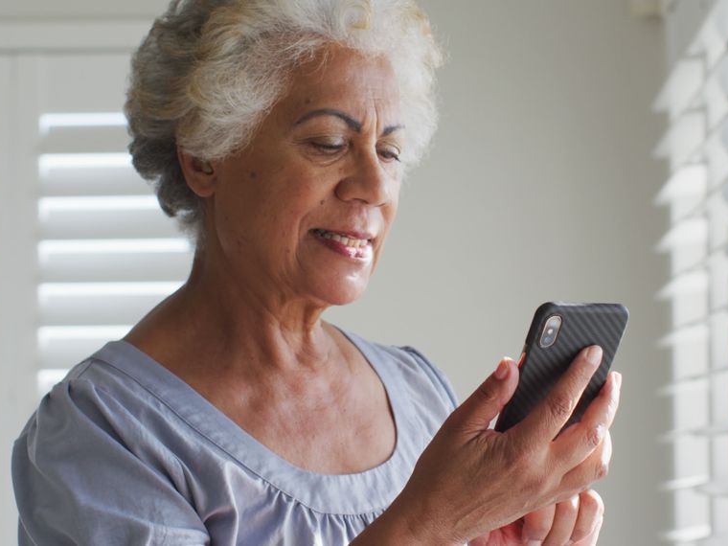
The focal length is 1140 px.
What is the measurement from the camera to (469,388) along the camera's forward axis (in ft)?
7.97

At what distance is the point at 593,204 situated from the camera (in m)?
2.43

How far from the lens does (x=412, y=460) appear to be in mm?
1383

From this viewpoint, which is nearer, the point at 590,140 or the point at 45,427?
the point at 45,427

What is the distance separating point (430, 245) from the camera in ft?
8.08

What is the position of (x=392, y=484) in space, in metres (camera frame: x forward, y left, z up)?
(1.32, -0.03, -0.24)

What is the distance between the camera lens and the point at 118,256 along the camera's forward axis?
2514mm

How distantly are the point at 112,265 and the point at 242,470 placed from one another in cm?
140

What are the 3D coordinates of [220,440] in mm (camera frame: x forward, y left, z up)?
(1213, 151, -176)

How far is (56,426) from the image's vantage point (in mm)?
1174

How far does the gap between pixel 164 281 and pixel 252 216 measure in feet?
4.16

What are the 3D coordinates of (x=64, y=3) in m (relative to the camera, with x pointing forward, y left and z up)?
(2.53, 0.66, 0.59)

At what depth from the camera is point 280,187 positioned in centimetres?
126

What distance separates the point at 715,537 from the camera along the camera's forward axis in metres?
2.00

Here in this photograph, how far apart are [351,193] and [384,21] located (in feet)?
0.73

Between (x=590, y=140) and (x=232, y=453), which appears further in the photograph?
(x=590, y=140)

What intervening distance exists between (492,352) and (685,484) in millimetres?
520

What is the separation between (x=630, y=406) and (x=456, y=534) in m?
1.40

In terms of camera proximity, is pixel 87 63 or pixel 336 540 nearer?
pixel 336 540

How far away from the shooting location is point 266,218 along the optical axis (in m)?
1.27

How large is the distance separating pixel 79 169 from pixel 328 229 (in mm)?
1403
